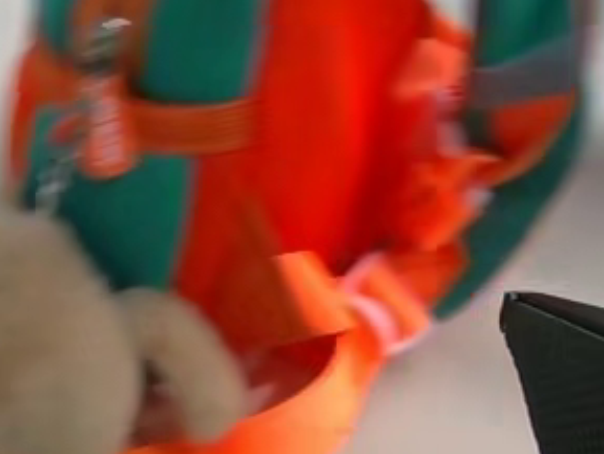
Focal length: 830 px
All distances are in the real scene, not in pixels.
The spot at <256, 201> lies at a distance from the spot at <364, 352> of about 58 mm.
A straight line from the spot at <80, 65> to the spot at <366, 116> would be 79 mm long.
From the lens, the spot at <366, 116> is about 231 mm away.
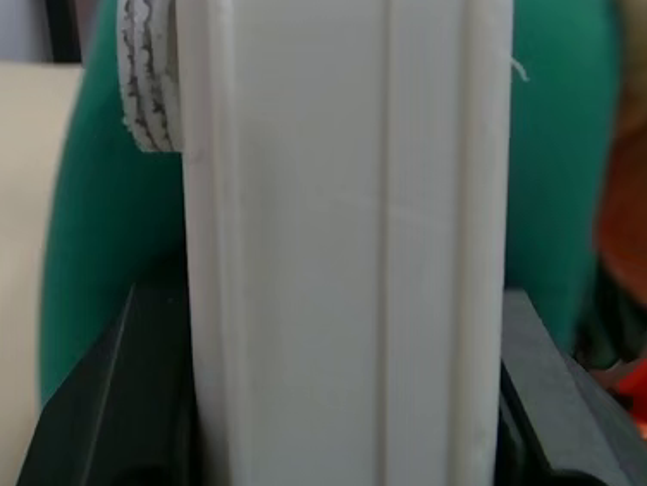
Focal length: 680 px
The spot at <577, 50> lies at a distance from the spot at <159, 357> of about 65 mm.
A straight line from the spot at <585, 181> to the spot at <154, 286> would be 58 mm long.
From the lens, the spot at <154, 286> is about 72 mm away.
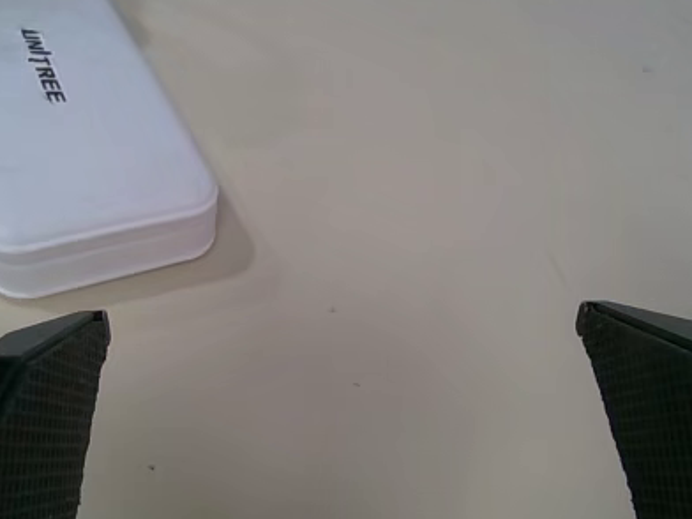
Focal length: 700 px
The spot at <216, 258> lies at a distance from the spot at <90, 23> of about 110 mm.
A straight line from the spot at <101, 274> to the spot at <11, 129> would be 57 mm long.
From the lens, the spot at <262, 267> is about 229 mm away.
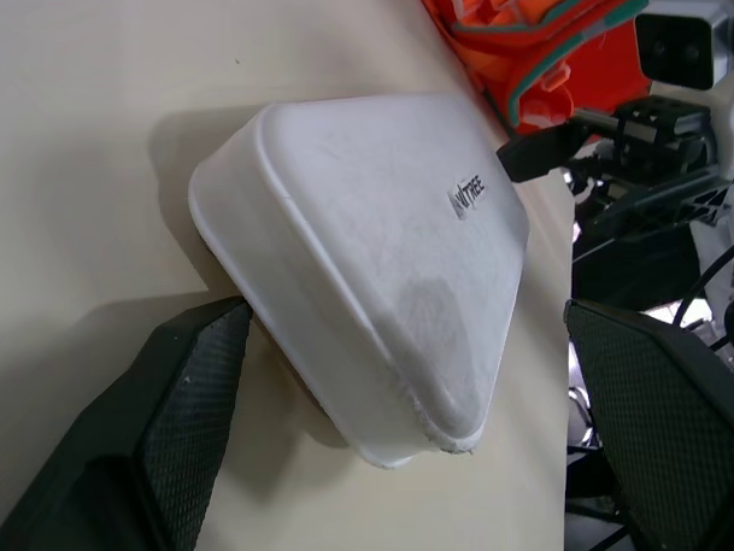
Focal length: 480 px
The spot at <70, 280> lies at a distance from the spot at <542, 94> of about 353 mm.
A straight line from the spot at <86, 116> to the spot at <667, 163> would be 217 mm long.
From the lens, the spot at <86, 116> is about 91 mm away.
